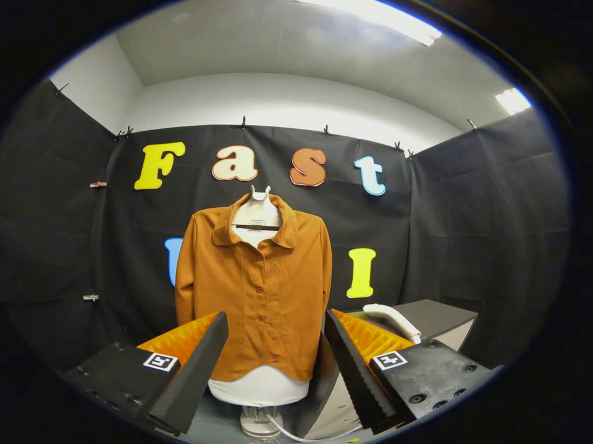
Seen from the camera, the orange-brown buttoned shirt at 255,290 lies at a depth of 48.2 centimetres.
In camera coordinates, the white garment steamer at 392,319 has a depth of 48.0 centimetres.
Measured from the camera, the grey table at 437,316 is 48.6 centimetres away.
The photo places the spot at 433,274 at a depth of 97.5 centimetres.
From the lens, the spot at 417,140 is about 161.9 centimetres away.
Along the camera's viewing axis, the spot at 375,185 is 113.2 centimetres out.
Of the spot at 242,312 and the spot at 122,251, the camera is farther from the spot at 122,251.
